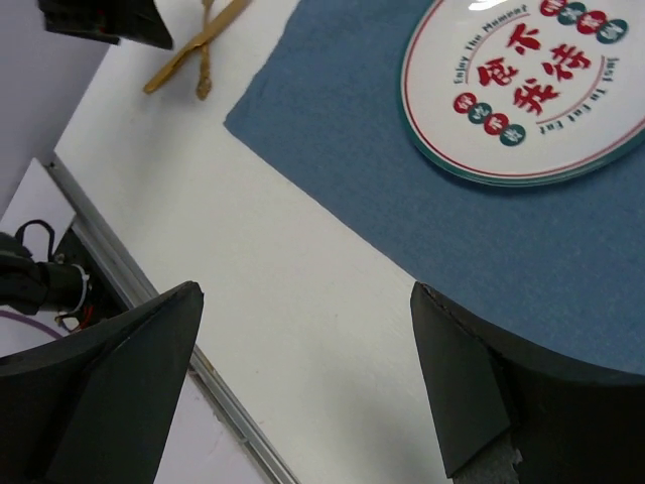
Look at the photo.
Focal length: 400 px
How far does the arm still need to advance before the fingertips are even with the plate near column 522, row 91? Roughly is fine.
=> 21 centimetres
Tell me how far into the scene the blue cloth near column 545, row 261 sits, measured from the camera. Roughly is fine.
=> 28 centimetres
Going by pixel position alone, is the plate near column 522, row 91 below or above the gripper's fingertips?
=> above
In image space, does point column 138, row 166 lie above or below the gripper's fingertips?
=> above
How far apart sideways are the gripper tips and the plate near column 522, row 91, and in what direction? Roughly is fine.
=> right: 16 centimetres
